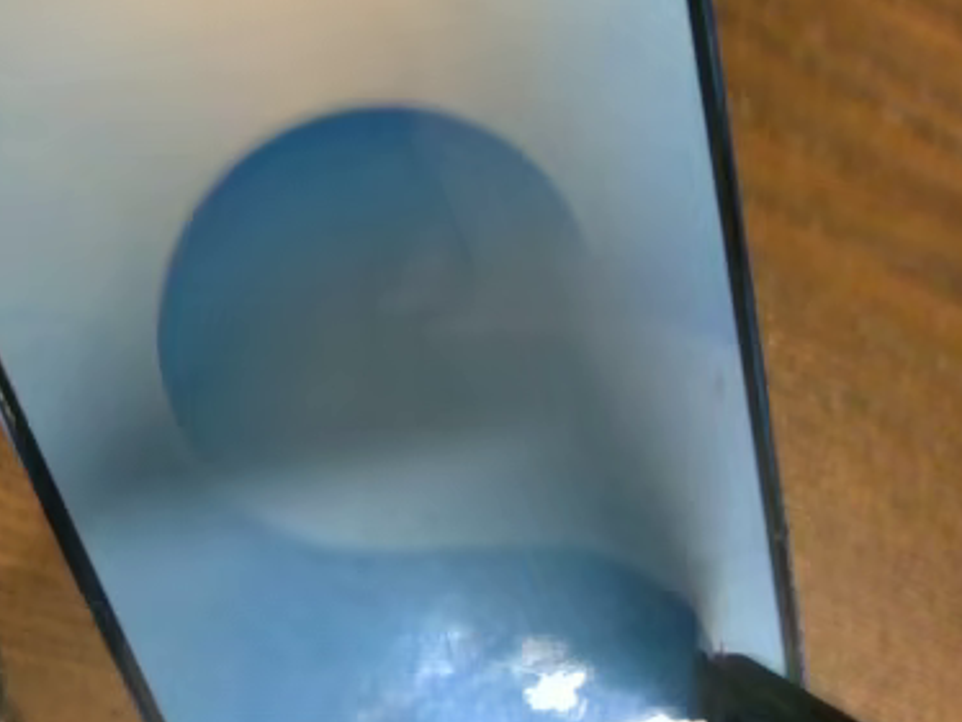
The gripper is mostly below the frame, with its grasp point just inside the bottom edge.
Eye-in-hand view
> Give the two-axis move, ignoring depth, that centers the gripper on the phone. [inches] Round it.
0 inches left and 2 inches up
